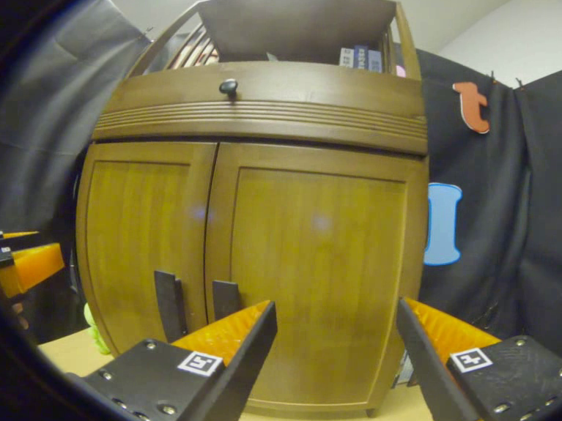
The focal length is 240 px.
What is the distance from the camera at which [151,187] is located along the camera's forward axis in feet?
0.990

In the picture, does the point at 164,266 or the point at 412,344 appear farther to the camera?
the point at 164,266

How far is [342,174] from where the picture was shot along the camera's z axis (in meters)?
0.268

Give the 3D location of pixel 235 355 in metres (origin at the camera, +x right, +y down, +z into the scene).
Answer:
(-0.026, 0.075, 0.089)

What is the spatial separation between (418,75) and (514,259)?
84.3 cm

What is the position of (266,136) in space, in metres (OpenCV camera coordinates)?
(-0.021, -0.103, 0.281)

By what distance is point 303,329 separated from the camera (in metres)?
0.269

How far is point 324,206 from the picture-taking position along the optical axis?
270mm

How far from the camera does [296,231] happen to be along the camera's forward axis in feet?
0.897

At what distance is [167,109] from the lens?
30.1 cm

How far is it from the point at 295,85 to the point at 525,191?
98.2 centimetres

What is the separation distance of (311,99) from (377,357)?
42.2cm

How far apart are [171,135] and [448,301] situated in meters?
0.914

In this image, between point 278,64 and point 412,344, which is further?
point 278,64

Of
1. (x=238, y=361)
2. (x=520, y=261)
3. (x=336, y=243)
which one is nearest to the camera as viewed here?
(x=238, y=361)

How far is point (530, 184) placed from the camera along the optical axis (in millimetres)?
537

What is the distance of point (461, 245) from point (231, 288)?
0.748 m

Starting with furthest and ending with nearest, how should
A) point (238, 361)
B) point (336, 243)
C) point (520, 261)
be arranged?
point (520, 261), point (336, 243), point (238, 361)

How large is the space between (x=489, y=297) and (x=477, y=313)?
8.7 centimetres

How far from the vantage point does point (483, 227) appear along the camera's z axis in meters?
0.592

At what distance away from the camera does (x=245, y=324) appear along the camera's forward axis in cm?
12.3

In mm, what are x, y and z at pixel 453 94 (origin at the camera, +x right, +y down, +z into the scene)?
(660, -546, 644)

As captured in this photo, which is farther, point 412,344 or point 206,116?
point 206,116
